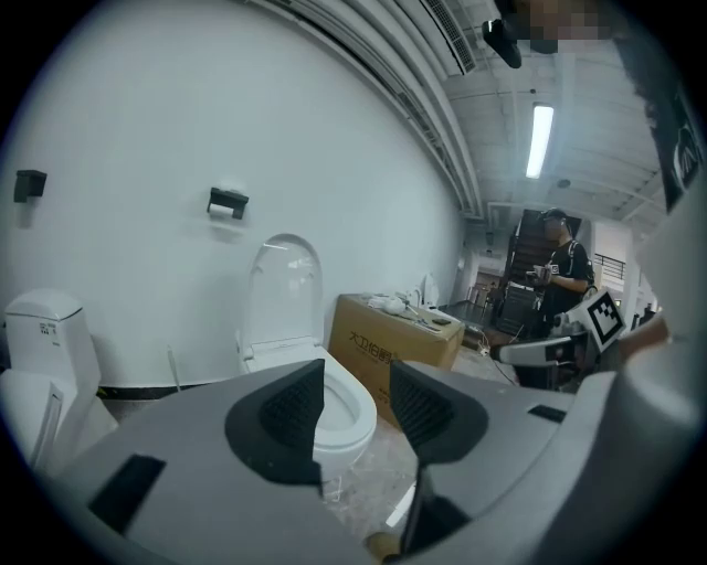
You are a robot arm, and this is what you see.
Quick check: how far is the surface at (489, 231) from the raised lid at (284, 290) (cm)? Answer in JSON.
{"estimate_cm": 526.2}
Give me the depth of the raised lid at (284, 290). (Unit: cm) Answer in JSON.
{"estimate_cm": 71.3}
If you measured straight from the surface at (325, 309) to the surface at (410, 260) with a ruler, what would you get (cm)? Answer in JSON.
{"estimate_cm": 122.6}
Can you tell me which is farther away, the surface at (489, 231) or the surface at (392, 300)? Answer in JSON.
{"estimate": "surface at (489, 231)"}
